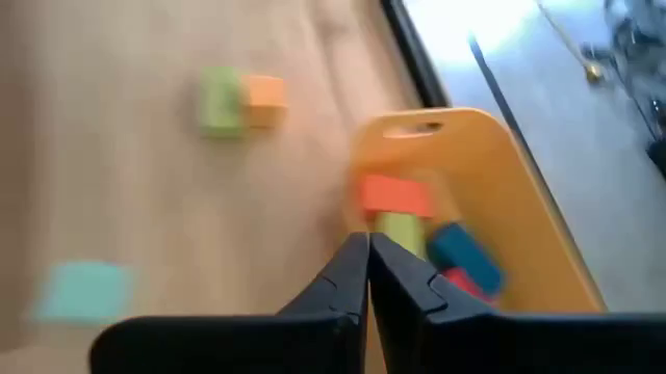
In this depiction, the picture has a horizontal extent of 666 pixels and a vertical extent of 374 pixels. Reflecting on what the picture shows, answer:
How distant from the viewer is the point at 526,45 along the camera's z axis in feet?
6.886

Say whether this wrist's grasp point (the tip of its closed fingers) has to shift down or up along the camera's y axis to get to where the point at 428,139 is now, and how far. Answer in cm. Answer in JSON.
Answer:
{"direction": "up", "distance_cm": 5.7}

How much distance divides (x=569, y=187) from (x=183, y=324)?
2054 mm

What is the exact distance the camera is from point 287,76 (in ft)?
1.011

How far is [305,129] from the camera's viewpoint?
29.1 centimetres

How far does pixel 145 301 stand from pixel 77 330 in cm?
3.5

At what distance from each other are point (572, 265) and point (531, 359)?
237mm

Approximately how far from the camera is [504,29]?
2.083m

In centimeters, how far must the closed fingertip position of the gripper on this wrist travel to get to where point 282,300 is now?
14.2

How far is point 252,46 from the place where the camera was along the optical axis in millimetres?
309

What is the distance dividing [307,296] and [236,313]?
0.173 meters

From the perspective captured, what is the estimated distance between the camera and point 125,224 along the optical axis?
21.5 centimetres

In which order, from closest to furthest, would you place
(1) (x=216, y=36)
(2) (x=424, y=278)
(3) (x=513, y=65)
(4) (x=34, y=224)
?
1. (2) (x=424, y=278)
2. (4) (x=34, y=224)
3. (1) (x=216, y=36)
4. (3) (x=513, y=65)

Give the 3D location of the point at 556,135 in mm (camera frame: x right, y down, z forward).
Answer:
(1185, -287, 1837)

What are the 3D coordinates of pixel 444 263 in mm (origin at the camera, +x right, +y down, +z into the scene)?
(79, 56, 252)

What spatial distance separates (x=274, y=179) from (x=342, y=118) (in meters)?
0.090

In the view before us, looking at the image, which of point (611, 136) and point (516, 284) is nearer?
point (516, 284)

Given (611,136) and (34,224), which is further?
(611,136)

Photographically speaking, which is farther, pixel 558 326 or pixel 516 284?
pixel 516 284

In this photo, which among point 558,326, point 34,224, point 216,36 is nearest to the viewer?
point 558,326

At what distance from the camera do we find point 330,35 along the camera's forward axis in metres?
0.348

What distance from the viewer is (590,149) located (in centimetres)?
189.5

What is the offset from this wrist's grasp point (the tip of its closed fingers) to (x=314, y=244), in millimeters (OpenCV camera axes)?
(-29, 24, 143)

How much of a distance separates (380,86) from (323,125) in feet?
0.278

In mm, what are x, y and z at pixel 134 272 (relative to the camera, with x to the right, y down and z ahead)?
(-126, 52, 206)

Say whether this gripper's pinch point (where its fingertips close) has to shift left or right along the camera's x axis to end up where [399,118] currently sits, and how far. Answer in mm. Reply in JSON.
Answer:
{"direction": "right", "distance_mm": 30}

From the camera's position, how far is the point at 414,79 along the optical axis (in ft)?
1.181
